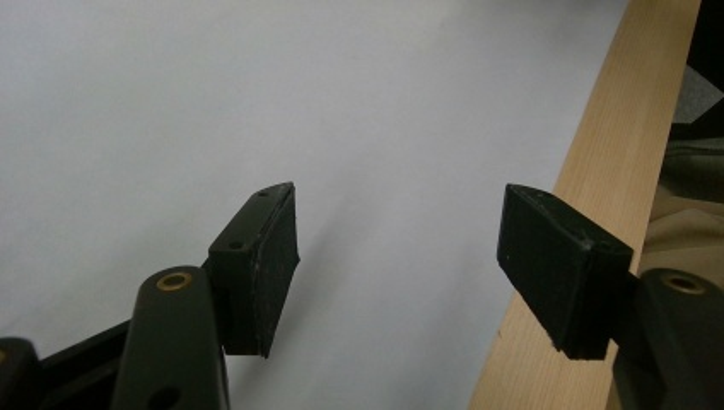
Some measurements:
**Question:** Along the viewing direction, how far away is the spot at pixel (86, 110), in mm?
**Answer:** approximately 146mm

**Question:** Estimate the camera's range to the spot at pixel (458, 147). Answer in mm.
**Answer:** approximately 184mm

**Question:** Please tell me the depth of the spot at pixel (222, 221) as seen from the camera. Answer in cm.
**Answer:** approximately 14.5cm

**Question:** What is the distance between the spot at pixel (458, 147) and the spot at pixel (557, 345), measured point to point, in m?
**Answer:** approximately 0.121m

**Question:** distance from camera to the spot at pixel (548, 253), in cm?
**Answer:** approximately 8.2cm

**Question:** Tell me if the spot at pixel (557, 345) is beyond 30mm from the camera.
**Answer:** yep

